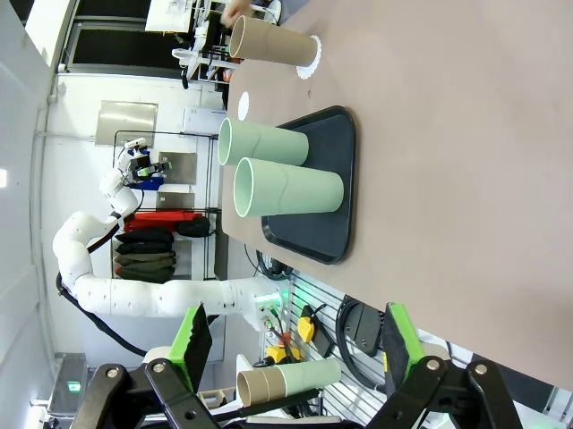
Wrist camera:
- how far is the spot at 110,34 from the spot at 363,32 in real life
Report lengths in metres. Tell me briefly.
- Best guess: 4.726 meters.
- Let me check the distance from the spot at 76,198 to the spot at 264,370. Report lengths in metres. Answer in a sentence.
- That's roughly 4.029 meters.
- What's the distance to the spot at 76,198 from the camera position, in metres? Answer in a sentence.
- The depth is 3.590 meters.
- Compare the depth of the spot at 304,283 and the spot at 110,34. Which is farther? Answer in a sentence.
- The spot at 110,34 lies farther out.
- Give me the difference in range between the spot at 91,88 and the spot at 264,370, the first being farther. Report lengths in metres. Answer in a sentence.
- That's about 2.816 meters.
